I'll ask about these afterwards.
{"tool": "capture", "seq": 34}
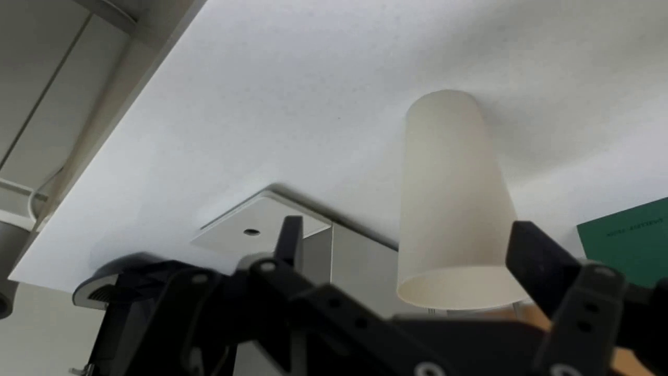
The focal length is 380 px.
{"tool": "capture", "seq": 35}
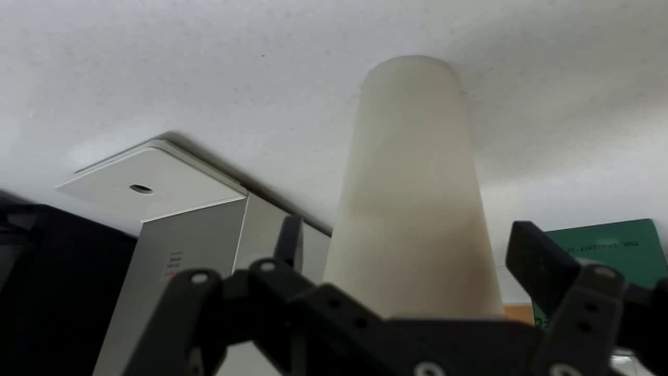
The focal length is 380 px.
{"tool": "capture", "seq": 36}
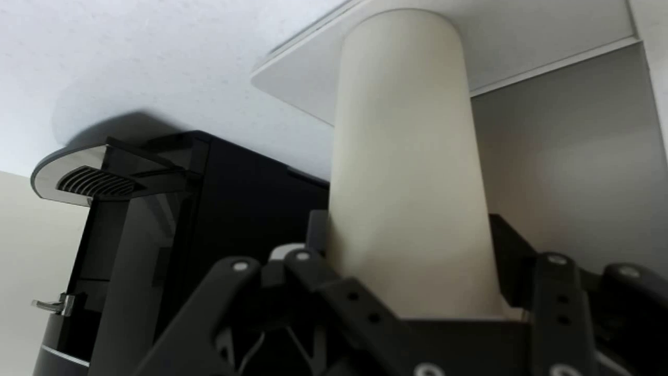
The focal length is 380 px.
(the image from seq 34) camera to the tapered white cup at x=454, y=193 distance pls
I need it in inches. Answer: 9.3 inches
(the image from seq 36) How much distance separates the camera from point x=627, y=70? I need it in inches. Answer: 7.1 inches
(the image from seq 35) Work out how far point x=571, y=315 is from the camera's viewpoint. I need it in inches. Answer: 3.5 inches
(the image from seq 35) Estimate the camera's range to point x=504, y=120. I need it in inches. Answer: 10.2 inches
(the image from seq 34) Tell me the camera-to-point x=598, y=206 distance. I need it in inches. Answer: 17.4 inches
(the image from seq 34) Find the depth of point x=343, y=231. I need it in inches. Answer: 18.5 inches
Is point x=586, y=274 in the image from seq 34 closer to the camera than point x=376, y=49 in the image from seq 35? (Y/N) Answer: Y
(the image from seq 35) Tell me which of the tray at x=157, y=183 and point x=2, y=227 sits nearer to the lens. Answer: the tray at x=157, y=183
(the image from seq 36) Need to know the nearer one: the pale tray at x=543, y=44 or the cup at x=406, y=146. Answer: the cup
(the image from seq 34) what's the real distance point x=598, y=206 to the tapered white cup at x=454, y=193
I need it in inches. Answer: 12.1 inches
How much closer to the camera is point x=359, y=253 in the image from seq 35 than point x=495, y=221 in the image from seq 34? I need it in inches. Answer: 2.8 inches
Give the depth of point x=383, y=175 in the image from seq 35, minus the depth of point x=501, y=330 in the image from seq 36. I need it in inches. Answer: 3.1 inches
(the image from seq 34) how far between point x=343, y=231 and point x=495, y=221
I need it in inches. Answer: 10.3 inches
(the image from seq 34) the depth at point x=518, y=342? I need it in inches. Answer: 3.5 inches
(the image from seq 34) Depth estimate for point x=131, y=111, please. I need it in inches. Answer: 13.1 inches
